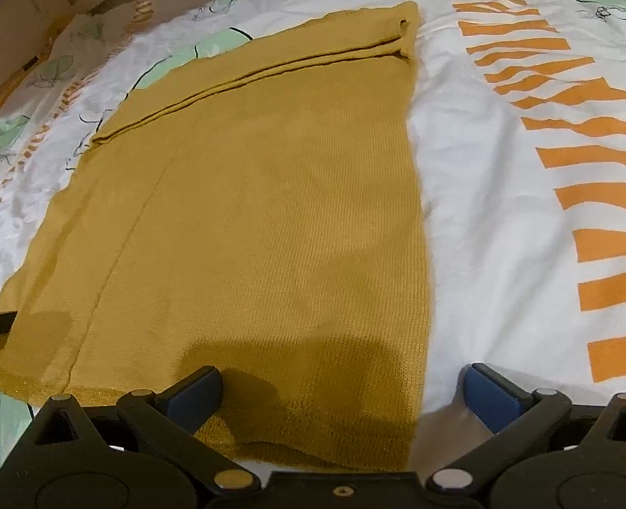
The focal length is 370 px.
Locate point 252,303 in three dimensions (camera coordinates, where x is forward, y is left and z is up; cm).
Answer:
(15.9, 2.7, -2.1)

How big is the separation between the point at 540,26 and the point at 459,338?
332mm

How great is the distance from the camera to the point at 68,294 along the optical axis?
218mm

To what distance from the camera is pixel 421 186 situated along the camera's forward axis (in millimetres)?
176

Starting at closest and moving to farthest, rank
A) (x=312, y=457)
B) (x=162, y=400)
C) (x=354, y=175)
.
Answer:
(x=162, y=400) → (x=312, y=457) → (x=354, y=175)

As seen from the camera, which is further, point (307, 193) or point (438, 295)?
point (307, 193)

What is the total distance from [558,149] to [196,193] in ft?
0.70

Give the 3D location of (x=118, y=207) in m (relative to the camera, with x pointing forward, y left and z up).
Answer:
(0.260, 0.152, 0.038)

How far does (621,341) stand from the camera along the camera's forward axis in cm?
10.1

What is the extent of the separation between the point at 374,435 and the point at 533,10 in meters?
0.43

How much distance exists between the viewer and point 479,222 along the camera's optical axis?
153mm

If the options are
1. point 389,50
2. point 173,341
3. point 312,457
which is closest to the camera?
point 312,457

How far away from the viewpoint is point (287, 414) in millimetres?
122

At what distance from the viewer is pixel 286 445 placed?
0.12 meters

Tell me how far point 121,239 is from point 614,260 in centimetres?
28.0

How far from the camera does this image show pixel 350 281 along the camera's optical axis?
0.15m

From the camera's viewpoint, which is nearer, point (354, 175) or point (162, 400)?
point (162, 400)

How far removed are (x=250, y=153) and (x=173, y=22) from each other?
82.1 centimetres

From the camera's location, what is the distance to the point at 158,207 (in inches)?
9.23

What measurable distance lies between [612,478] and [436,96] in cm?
23.9

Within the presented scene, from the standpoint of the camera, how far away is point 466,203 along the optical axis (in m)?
0.16

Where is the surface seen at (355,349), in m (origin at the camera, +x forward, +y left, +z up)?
(0.131, -0.015, -0.034)

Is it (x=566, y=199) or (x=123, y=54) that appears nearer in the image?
(x=566, y=199)
